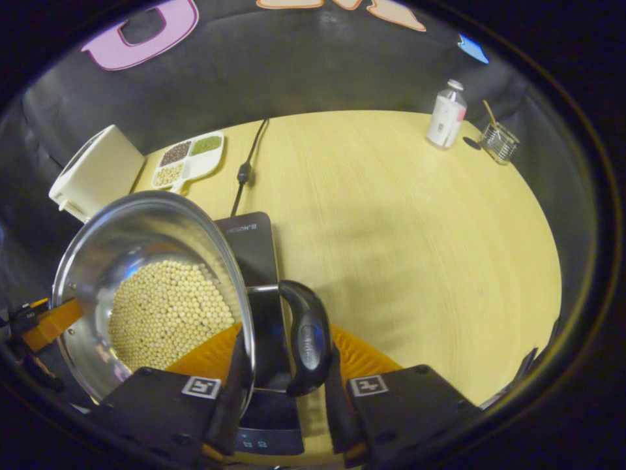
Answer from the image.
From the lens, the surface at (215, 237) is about 13.1 centimeters away.
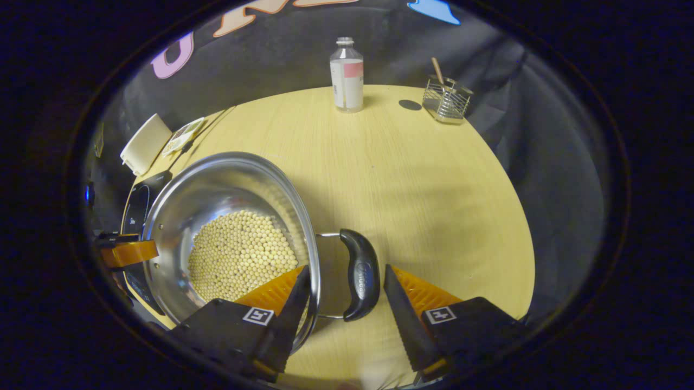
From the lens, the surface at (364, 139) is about 27.8 centimeters away.
